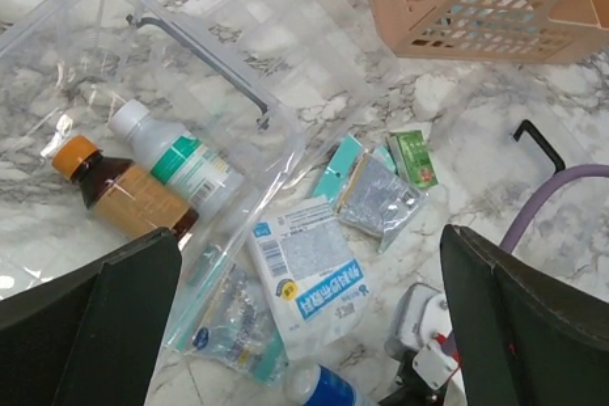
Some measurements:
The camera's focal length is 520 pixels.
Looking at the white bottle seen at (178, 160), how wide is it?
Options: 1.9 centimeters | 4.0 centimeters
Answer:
4.0 centimeters
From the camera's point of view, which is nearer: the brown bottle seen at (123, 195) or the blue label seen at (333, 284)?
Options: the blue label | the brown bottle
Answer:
the brown bottle
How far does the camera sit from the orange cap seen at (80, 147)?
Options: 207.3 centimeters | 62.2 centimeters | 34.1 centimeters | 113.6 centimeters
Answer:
34.1 centimeters
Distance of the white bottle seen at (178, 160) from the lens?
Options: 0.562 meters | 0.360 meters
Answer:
0.360 meters
